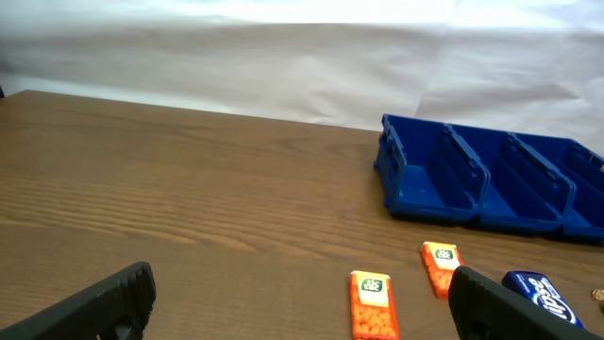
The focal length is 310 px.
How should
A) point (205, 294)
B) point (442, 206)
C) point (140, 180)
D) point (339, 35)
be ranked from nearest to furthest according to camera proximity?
1. point (205, 294)
2. point (442, 206)
3. point (140, 180)
4. point (339, 35)

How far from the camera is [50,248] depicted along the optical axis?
29.9cm

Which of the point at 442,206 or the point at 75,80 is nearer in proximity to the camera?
the point at 442,206

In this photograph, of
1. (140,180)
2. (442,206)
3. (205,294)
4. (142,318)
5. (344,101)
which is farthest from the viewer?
(344,101)

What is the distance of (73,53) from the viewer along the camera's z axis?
59.4cm

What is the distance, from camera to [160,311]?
0.257 m

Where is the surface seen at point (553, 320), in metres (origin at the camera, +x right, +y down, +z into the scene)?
(0.053, 0.031, 0.062)

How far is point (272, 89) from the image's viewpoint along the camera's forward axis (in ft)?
1.954

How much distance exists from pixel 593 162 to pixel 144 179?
614mm

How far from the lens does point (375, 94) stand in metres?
0.583

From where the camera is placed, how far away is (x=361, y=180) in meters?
0.463

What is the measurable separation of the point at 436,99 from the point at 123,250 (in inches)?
22.14

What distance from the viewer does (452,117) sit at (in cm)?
59.6

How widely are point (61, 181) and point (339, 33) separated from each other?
1.563ft

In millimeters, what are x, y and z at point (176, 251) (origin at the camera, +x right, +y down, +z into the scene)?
(-122, 83, 312)

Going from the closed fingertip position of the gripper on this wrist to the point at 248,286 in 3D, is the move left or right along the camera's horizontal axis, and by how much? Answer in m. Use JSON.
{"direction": "left", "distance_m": 0.044}

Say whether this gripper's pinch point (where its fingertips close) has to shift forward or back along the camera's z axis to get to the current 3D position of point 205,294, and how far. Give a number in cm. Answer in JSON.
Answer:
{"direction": "forward", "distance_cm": 17.8}

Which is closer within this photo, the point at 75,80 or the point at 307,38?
the point at 307,38

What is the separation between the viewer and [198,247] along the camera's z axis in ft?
1.048

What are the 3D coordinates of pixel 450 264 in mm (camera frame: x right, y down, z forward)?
(163, 99, 320)

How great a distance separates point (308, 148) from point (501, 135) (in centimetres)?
30.2

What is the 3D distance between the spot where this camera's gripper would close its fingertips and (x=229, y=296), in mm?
204

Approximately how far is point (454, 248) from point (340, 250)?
5.05 inches

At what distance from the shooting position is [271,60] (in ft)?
1.865

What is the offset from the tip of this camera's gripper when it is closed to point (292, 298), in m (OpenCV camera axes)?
(-0.003, 0.082, 0.184)

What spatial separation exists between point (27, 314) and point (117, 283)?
24.4 cm

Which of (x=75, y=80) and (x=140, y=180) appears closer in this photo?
(x=140, y=180)
